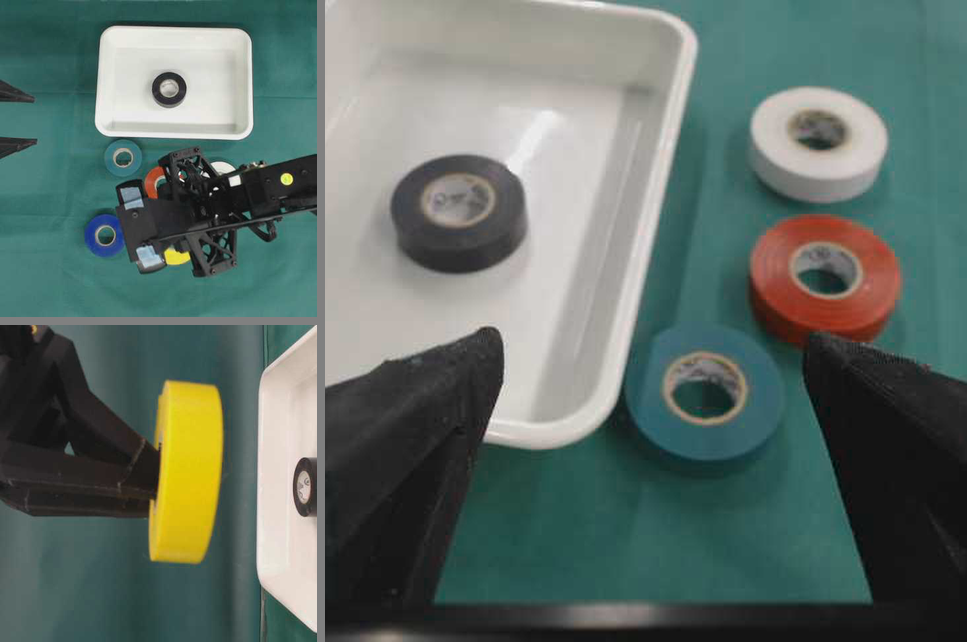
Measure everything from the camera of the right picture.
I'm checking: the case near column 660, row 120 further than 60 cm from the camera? No
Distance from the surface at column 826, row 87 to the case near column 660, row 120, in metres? 0.132 m
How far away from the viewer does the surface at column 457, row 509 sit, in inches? 5.6 in
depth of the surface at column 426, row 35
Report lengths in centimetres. 51.6 cm
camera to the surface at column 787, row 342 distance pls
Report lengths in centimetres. 40.6 cm
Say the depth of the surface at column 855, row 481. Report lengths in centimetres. 14.1 cm
